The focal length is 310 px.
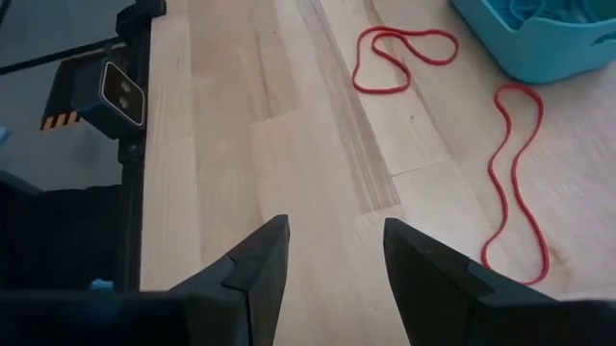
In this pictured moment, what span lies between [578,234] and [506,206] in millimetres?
40

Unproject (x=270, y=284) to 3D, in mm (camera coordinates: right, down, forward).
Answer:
(-9, 26, 76)

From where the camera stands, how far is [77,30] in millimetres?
1802

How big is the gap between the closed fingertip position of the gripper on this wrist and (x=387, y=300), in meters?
0.100

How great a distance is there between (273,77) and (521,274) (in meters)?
0.235

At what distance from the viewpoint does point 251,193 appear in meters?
0.230

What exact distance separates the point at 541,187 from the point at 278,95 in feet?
0.670

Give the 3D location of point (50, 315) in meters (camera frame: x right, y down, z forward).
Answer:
(-0.029, 0.016, 0.035)

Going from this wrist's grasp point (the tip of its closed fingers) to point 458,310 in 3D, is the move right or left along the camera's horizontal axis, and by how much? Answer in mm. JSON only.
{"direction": "right", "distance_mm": 20}

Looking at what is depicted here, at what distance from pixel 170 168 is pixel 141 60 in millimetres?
145

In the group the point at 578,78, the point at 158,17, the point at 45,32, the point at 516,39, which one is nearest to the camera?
the point at 516,39

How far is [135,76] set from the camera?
0.309m

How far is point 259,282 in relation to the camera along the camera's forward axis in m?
0.064

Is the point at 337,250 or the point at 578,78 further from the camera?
the point at 578,78

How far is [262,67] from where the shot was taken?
0.940ft

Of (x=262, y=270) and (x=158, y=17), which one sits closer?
(x=262, y=270)

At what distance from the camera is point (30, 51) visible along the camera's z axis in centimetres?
178.0

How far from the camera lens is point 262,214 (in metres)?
0.221

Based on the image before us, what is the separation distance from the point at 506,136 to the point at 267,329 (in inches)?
8.57

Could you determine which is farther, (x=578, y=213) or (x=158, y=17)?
(x=158, y=17)

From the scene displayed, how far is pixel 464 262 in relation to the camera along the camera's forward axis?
7.2cm

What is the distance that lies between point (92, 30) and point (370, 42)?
2.105m

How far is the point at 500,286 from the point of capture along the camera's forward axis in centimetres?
6.1

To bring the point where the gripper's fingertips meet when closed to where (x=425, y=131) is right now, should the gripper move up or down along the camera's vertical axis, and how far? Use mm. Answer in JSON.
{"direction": "up", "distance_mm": 52}

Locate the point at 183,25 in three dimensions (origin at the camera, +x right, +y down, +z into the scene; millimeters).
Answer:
(-135, -162, 334)

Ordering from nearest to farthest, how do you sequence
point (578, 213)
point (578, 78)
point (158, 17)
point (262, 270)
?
1. point (262, 270)
2. point (578, 213)
3. point (578, 78)
4. point (158, 17)

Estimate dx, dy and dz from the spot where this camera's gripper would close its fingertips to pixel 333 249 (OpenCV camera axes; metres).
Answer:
(0.006, 0.029, 0.093)
